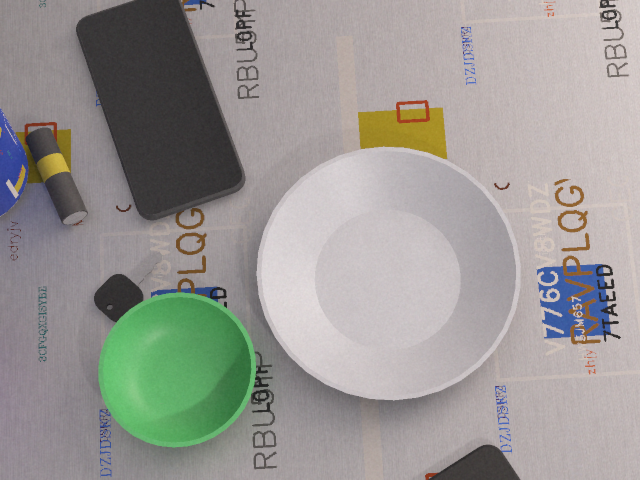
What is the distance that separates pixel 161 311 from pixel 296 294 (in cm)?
8.7

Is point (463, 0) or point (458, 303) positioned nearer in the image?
point (458, 303)

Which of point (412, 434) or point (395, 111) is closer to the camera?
point (412, 434)

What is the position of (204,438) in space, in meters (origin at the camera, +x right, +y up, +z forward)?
(-0.071, -0.121, 0.896)

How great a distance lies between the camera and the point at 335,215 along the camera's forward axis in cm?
96.0

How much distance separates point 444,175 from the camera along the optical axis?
3.129 feet

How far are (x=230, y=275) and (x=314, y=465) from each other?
0.445ft

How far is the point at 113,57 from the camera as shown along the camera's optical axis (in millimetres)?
996

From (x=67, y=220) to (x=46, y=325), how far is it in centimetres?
7.0

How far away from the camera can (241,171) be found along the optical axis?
0.969 meters

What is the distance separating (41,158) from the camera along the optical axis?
37.96 inches

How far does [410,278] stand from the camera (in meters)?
0.950

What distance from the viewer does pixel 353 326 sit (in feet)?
3.086

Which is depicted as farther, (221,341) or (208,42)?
(208,42)

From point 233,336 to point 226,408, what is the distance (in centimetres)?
4.6

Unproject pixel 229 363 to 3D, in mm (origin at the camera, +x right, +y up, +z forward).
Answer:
(-57, -78, 931)

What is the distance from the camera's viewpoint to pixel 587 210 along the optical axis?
0.966 metres
